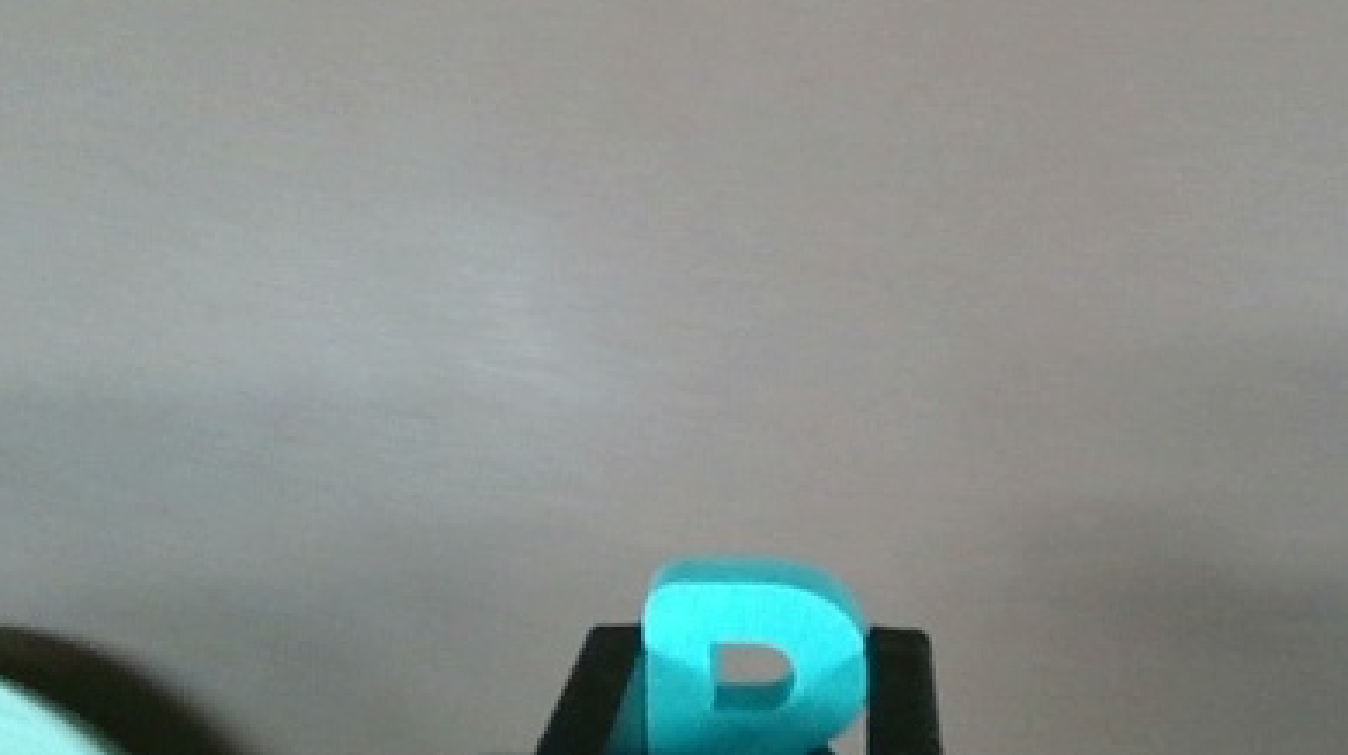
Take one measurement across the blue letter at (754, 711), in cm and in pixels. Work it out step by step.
Real span ~ 2.2 cm
Endpoints: (649, 711), (857, 711)
Span in the image = 857 - 649 = 208 px
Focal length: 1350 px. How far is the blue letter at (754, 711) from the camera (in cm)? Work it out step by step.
Distance from the camera = focal length * real span / span in the image = 1350 * 2.2 / 208 = 14.3 cm
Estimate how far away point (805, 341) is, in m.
0.29
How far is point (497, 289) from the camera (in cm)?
29.8
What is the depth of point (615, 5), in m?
0.30
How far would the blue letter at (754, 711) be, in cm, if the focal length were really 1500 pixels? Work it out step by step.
Distance from the camera = focal length * real span / span in the image = 1500 * 2.2 / 208 = 15.9 cm
